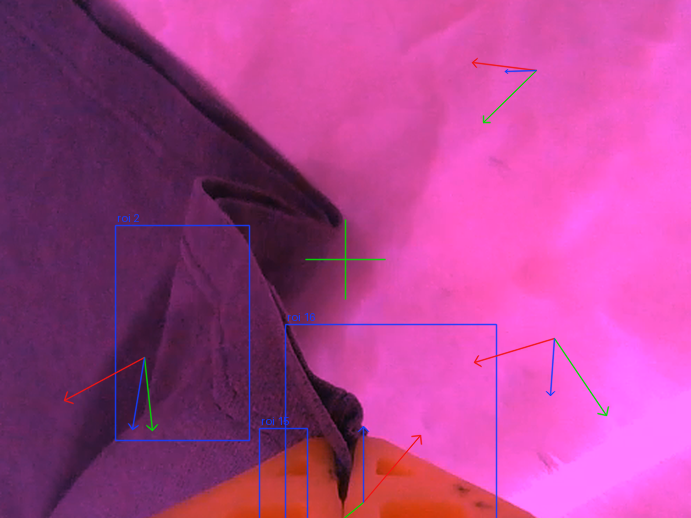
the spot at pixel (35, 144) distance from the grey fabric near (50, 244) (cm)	3.6
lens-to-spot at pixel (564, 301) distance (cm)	14.8
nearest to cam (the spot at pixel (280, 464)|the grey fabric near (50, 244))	spot at pixel (280, 464)
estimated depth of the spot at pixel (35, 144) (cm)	19.2
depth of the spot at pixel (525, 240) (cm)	14.8
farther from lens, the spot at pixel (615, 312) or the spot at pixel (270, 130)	spot at pixel (270, 130)
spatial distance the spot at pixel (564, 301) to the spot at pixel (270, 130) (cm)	9.8
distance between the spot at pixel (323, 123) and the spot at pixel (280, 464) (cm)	10.5
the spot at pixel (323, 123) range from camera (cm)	15.9
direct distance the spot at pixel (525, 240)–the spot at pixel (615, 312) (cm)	3.0
